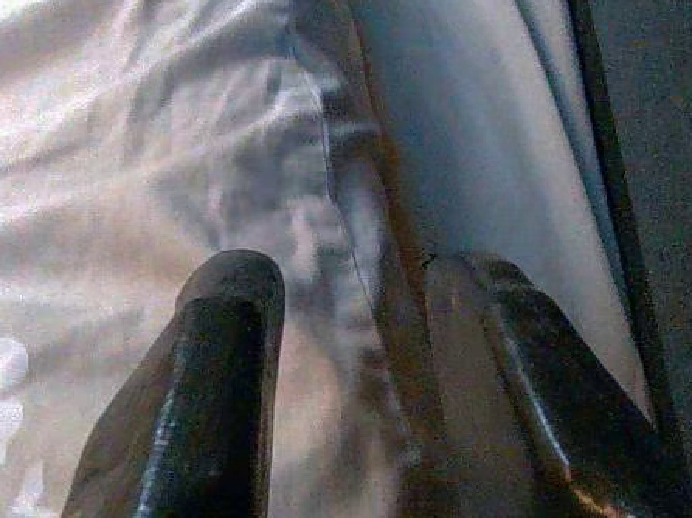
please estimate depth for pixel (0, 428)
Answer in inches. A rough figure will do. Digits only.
6
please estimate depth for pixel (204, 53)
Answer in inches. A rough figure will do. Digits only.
10
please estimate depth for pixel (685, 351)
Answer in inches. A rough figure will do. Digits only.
9
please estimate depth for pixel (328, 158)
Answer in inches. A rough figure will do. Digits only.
9
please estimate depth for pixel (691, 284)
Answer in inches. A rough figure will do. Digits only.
9
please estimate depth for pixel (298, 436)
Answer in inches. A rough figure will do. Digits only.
6
